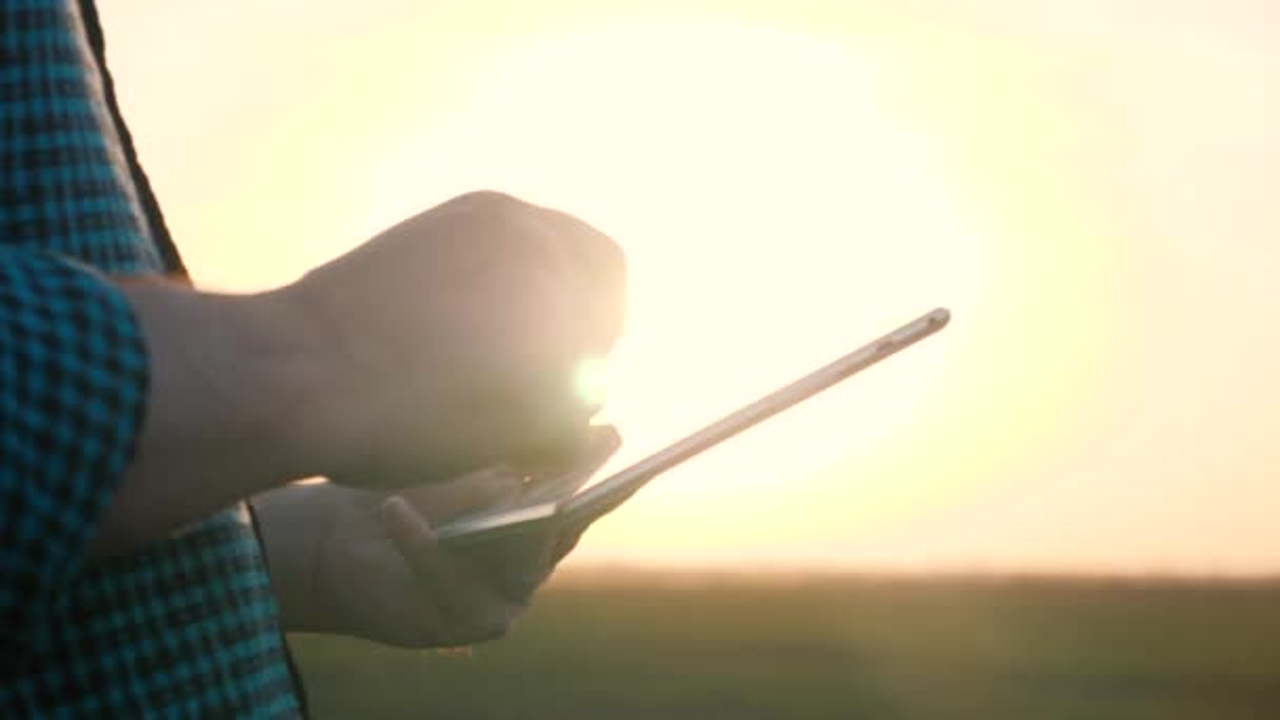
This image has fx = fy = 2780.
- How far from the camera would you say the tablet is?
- 0.973 m.
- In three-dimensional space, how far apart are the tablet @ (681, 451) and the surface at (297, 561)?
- 0.218 m.
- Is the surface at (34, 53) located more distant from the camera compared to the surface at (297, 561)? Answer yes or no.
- No.
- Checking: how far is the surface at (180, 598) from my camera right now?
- 0.807 m.
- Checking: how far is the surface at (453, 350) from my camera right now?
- 0.743 m.
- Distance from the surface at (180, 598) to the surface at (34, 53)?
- 0.163 m.
